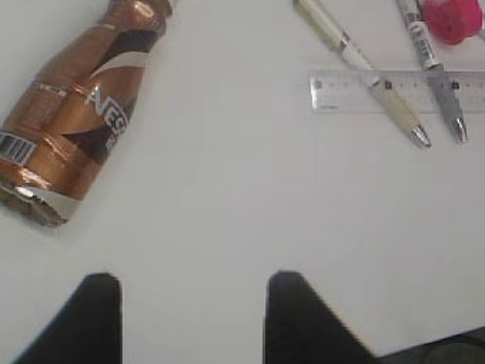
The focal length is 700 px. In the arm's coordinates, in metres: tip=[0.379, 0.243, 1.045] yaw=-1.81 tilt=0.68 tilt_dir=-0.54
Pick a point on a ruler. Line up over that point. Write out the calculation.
Ruler: at (338, 90)
Spot straight below the gripper: (64, 333)
Gap right in the picture ≈ 0.168 m
Gap up in the picture ≈ 0.155 m
Picture right, in the arm's axes = (cos(yaw), sin(yaw)) = (cos(-1.81), sin(-1.81)) = (-0.237, -0.972)
Picture up, in the arm's axes = (-sin(yaw), cos(yaw)) = (0.972, -0.237)
Move = gap right × picture right + gap up × picture up = 0.168 × (-0.237, -0.972) + 0.155 × (0.972, -0.237) = (0.111, -0.200) m
Goal = tip + move = (0.379, 0.243) + (0.111, -0.200) = (0.490, 0.043) m
Length of the move = √(0.111² + (-0.200)²) = 0.229 m
Lined up already (within 0.02 m)? 0.229 ≥ 0.02, so no
